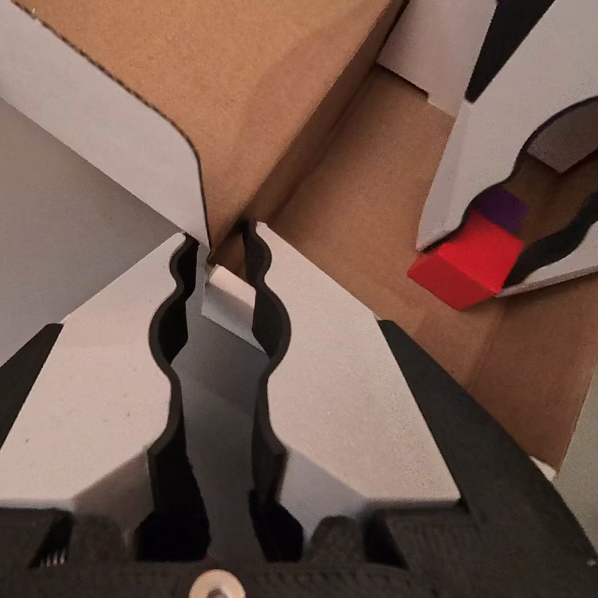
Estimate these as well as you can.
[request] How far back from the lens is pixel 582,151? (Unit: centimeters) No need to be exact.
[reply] 22 centimetres
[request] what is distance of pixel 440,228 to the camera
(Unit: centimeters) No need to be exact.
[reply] 17 centimetres
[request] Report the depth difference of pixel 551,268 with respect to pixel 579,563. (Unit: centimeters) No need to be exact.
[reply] 10 centimetres
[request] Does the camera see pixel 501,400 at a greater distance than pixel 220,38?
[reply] Yes
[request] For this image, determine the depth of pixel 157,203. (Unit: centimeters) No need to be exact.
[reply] 12 centimetres
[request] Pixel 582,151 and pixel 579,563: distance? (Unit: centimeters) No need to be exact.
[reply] 20 centimetres
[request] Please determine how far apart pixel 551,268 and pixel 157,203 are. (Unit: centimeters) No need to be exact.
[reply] 13 centimetres
